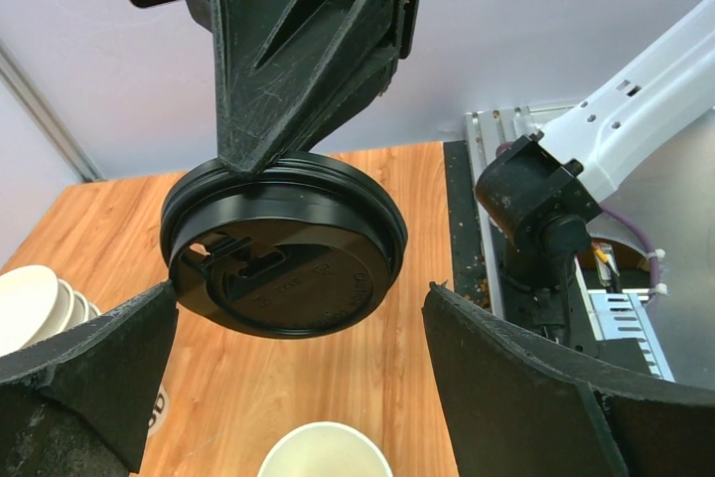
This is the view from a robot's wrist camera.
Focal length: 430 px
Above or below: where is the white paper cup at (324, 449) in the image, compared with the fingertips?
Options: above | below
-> below
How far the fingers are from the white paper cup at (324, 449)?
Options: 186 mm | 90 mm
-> 186 mm
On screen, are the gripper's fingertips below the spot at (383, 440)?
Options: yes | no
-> no
